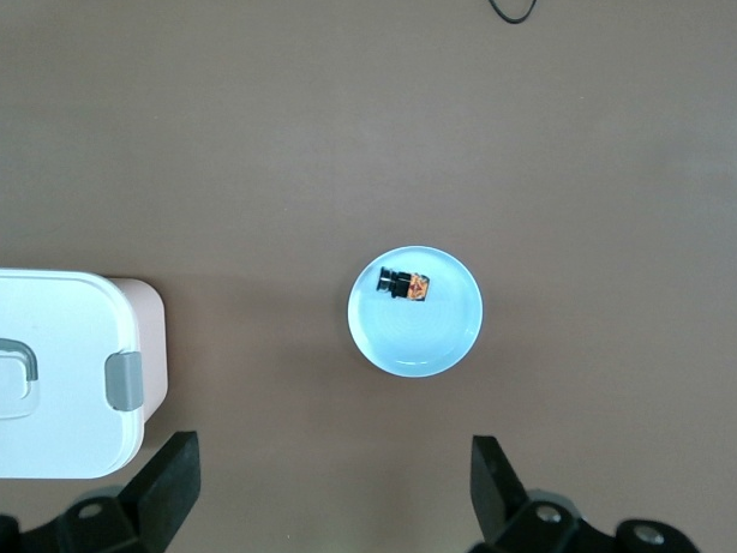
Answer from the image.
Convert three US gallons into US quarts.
12 quarts

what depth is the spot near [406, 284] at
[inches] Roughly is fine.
25 inches

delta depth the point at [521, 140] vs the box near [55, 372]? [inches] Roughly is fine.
5 inches

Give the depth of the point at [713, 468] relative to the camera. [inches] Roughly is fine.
27 inches

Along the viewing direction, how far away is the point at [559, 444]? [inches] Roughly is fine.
27 inches

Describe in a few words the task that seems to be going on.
Picking up or placing a small object on a plate

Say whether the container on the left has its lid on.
Yes, its lid is on

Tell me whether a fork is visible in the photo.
No, there is no fork

